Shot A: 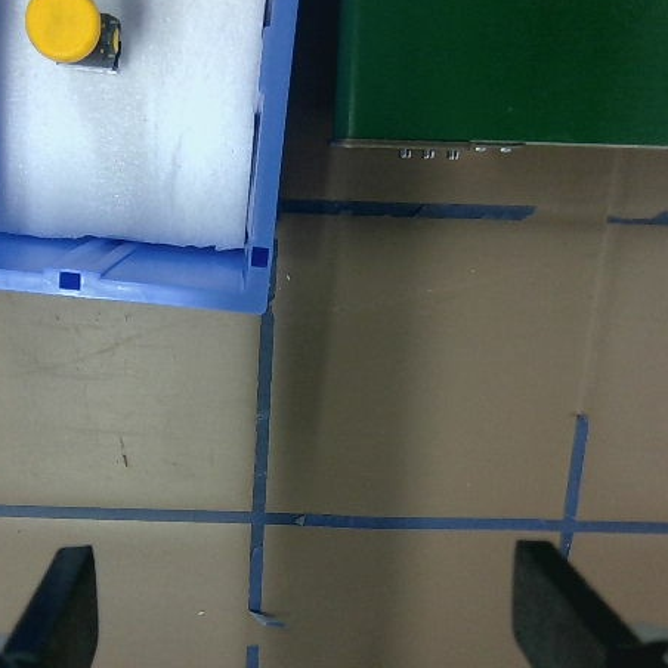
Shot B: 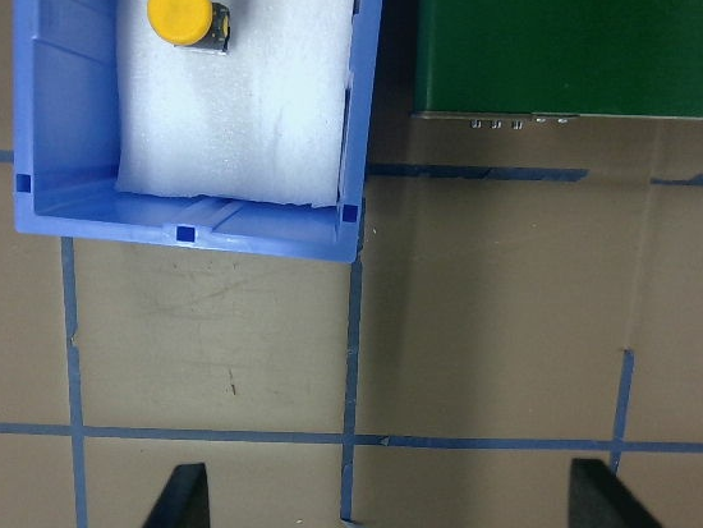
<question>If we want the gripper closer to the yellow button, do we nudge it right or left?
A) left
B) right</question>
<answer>A)</answer>
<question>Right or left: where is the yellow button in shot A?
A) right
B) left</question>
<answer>B)</answer>
